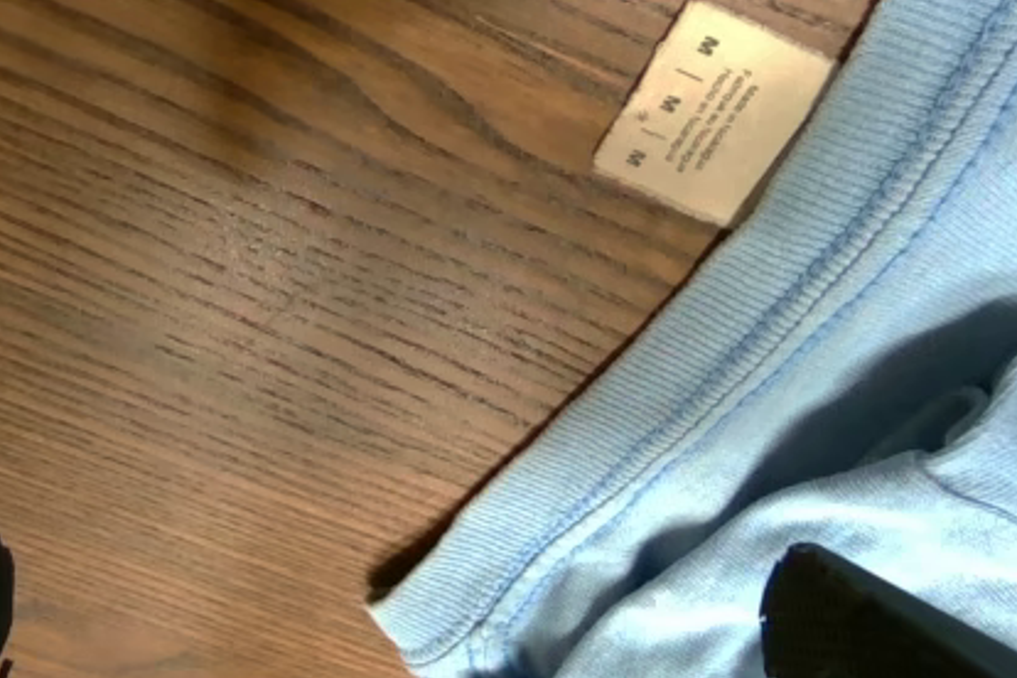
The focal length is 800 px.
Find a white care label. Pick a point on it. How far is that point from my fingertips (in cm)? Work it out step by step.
Where the fingertips would meet: pixel (385, 572), depth ≈ 9.5 cm
White care label: pixel (730, 82), depth ≈ 10.8 cm
Ahead = object depth − fingertip depth = 10.8 − 9.5 = 1.3 cm
Right of the fingertips ≈ 4.7 cm
Down from the fingertips ≈ -6.2 cm
Straight-line distance = √(ahead² + right² + down²) = √(1.3² + 4.7² + (-6.2)²) = 7.9 cm
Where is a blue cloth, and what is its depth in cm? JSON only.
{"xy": [971, 192], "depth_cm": 11.2}
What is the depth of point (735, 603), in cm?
15.9
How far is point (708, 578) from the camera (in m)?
0.156
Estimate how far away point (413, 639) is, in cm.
17.8
